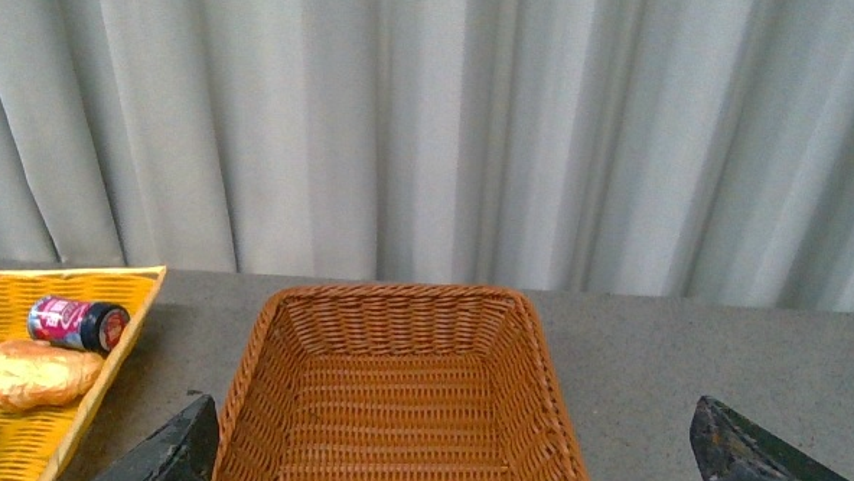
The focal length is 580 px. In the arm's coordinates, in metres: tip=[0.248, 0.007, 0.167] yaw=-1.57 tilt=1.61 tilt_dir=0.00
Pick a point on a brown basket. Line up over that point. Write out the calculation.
Brown basket: at (395, 464)
Going straight down, the gripper lands: below the picture
Gap right in the picture ~ -0.013 m
Gap up in the picture ~ 0.241 m
Picture right, in the arm's axes = (cos(yaw), sin(yaw)) = (cos(-1.57), sin(-1.57)) = (0.001, -1.000)
Picture up, in the arm's axes = (-sin(yaw), cos(yaw)) = (1.000, 0.001)
Move = gap right * picture right + gap up * picture up = -0.013 * (0.001, -1.000) + 0.241 * (1.000, 0.001) = (0.241, 0.013) m
Target = tip + move = (0.248, 0.007) + (0.241, 0.013) = (0.489, 0.020) m
Distance to move = sqrt(0.241**2 + 0.013**2) = 0.241 m
Lined up already (within 0.02 m)? 0.241 >= 0.02, so no
